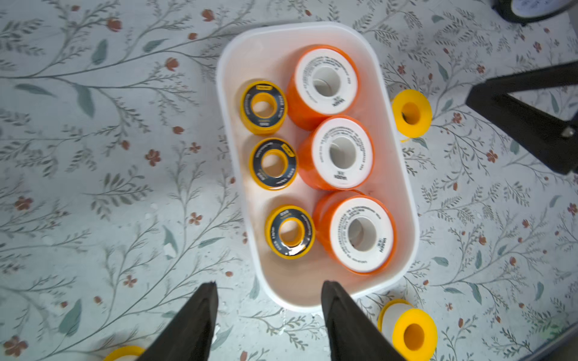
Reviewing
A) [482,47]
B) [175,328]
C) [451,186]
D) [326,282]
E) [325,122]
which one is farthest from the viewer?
[482,47]

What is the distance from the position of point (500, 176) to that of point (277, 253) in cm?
34.7

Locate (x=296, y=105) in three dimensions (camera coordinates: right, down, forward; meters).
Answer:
(0.023, -0.074, 0.219)

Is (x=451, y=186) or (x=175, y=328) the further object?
(x=451, y=186)

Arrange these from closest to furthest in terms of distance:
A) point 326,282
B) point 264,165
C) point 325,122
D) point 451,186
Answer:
1. point 326,282
2. point 325,122
3. point 264,165
4. point 451,186

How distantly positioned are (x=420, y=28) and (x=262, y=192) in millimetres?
321

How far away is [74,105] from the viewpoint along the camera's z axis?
0.710 ft

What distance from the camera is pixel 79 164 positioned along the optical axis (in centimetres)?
21.3

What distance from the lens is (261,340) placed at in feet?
0.744

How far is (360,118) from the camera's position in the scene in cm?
23.2

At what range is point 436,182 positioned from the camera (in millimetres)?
278

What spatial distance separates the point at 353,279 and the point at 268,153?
0.149m

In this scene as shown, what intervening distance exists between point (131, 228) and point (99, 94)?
0.464 feet

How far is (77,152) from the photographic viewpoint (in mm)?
214

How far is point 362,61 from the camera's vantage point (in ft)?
0.699

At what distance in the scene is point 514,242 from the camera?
0.294m

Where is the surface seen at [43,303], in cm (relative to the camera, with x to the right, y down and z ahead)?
(-22.8, 11.5, 19.8)

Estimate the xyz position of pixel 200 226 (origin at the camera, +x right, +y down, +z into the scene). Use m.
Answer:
(-0.084, 0.050, 0.228)

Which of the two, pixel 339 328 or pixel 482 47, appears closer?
pixel 339 328

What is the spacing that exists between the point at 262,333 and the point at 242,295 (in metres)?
0.045

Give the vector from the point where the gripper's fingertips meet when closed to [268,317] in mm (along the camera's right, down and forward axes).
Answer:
(-8, 98, 135)

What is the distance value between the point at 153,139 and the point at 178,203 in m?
0.073

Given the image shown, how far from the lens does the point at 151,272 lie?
0.215 metres

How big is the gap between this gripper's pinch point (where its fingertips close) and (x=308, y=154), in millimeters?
141

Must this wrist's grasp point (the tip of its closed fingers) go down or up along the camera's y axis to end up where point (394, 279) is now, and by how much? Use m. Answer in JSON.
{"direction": "down", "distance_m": 0.040}

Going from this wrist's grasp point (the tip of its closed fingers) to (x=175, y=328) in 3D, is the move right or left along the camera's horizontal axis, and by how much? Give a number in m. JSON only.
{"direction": "left", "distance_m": 0.033}

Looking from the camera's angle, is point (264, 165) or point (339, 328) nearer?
point (339, 328)
